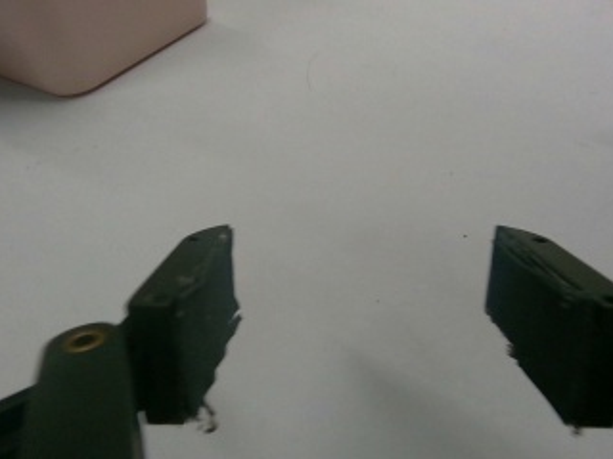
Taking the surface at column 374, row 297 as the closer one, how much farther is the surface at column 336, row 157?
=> 56 mm
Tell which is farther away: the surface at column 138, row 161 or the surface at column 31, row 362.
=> the surface at column 138, row 161
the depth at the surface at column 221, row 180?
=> 209 mm
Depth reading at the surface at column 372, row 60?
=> 282 mm
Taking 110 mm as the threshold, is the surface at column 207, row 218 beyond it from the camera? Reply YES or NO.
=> YES
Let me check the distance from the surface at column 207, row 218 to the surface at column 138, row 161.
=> 62 mm
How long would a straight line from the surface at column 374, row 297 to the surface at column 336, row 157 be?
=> 85 mm
